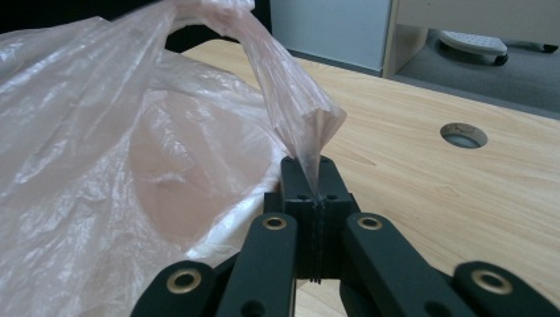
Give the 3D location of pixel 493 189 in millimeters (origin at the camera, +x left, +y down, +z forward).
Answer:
(-209, 31, 278)

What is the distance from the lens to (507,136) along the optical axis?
1.085 ft

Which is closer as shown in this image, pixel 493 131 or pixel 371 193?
pixel 371 193

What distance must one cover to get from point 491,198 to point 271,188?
0.263 metres

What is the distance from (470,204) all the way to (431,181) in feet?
0.130

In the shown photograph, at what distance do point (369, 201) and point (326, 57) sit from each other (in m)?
1.562

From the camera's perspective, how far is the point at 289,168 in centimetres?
10.1

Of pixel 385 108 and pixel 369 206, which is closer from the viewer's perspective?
pixel 369 206

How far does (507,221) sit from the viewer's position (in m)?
0.251

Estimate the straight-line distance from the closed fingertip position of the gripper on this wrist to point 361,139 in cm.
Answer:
25.8

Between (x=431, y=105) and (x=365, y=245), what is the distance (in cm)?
39.2

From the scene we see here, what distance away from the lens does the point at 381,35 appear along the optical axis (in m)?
1.440

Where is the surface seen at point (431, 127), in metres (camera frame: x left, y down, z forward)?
(-0.189, -0.038, 0.356)

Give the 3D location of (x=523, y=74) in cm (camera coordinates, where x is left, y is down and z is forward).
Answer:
(-129.9, -44.5, 151.5)

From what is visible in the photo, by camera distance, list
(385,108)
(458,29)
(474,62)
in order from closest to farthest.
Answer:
(385,108)
(458,29)
(474,62)

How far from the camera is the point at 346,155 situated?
1.098ft

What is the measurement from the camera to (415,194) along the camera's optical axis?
0.282 metres

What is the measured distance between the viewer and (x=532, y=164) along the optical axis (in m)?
0.296

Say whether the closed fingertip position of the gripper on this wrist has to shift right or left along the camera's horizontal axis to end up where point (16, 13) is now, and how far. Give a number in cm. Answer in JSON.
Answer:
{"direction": "left", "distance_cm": 81.1}

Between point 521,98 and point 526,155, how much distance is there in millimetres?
1426

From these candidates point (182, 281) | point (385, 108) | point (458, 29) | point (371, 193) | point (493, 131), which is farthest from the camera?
point (458, 29)

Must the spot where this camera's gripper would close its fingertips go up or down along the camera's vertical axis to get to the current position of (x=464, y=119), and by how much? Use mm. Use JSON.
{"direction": "up", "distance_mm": 56}

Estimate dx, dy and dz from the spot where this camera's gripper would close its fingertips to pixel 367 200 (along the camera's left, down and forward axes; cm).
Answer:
(-7.9, 3.5, 17.1)

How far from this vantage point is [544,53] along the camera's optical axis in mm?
1648

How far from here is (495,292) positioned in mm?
52

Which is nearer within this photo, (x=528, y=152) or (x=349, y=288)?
(x=349, y=288)

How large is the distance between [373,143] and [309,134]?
26.2cm
